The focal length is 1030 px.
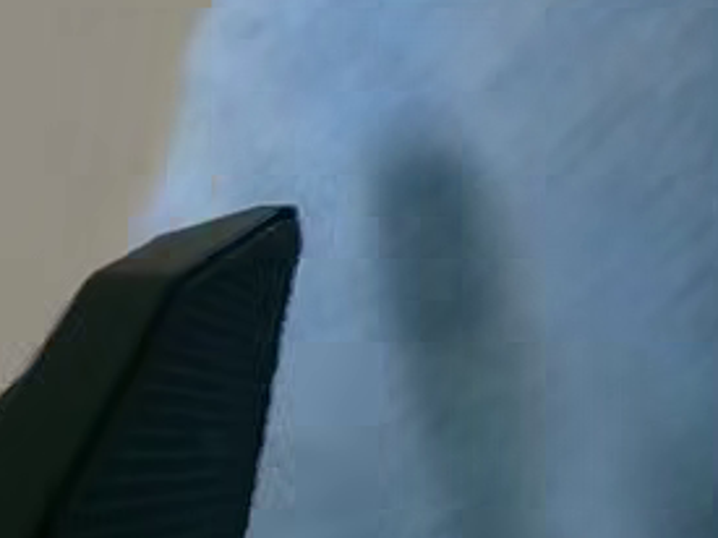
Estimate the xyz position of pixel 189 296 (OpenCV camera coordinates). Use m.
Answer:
(-0.012, 0.002, 0.080)

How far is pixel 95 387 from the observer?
7.0cm

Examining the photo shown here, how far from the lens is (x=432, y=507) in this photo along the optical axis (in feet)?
0.37

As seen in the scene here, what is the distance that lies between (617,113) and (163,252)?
0.139 ft

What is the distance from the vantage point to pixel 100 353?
2.87 inches

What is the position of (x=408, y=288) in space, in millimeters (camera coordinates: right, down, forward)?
(6, 2, 114)

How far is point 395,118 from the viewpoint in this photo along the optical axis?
11.3 centimetres

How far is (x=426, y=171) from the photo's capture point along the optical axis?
11.1 cm

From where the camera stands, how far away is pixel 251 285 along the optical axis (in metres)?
0.09

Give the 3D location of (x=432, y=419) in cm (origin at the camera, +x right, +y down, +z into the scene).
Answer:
(0.8, 1.6, 11.2)

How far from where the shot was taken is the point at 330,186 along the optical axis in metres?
0.12

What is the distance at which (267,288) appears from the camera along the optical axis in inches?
3.82

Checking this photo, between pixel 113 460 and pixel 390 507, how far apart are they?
5.2cm

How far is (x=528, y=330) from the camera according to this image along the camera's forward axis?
103 mm
